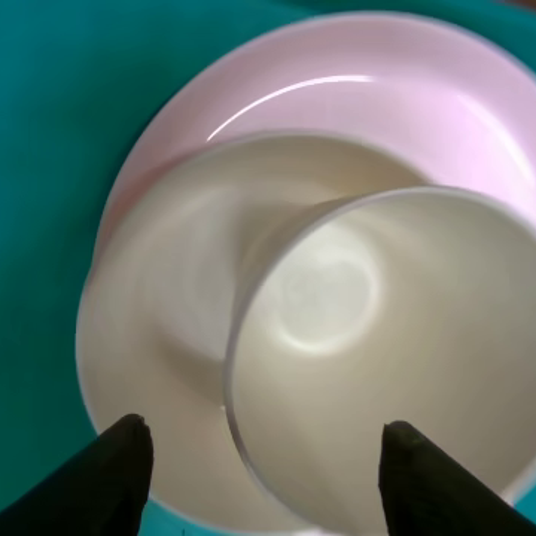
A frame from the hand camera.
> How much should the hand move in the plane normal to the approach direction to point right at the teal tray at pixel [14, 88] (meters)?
0.082 m to the left / 0.056 m up.
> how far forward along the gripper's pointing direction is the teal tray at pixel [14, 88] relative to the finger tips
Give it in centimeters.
9.6 cm.
